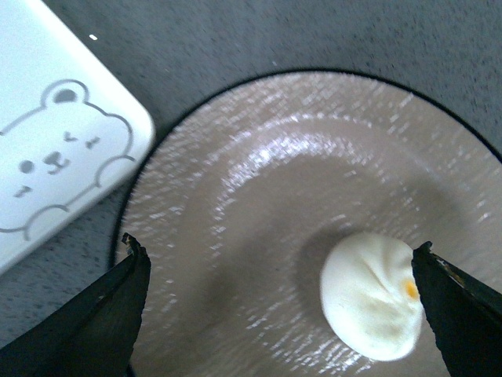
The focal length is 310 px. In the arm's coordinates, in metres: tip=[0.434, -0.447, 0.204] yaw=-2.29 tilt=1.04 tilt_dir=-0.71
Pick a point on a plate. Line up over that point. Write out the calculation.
Plate: pixel (292, 162)
Spot straight below the gripper: (266, 304)
Offset right in the picture ~ 0.017 m
Offset up in the picture ~ 0.081 m
Picture right, in the arm's axes = (cos(yaw), sin(yaw)) = (cos(-2.29), sin(-2.29)) = (-0.659, -0.752)
Picture up, in the arm's axes = (-sin(yaw), cos(yaw)) = (0.752, -0.659)
Move = offset right * picture right + offset up * picture up = 0.017 * (-0.659, -0.752) + 0.081 * (0.752, -0.659) = (0.050, -0.066) m
New position = tip + move = (0.434, -0.447) + (0.050, -0.066) = (0.484, -0.513) m
Distance to move = sqrt(0.050**2 + (-0.066)**2) = 0.083 m
Lined up already (within 0.02 m)? 0.083 >= 0.02, so no
